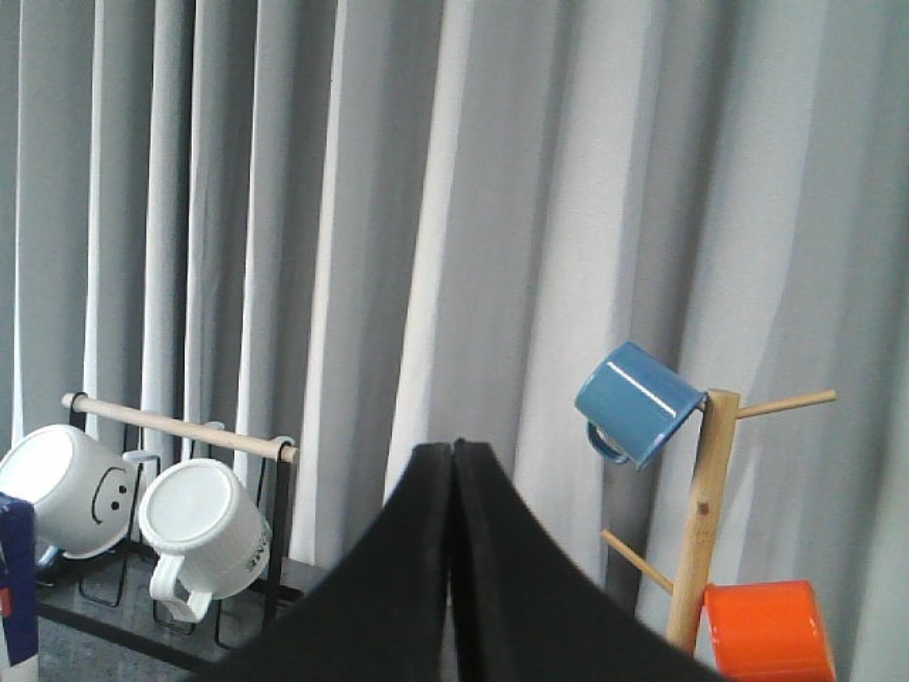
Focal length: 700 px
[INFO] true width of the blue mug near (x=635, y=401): 6.9 centimeters.
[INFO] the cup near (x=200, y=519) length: 11.7 centimeters.
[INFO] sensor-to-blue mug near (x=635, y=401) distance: 48.9 centimeters.
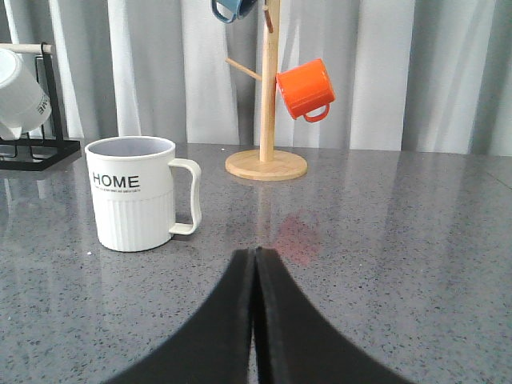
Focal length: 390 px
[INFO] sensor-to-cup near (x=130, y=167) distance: 34.7 centimeters.
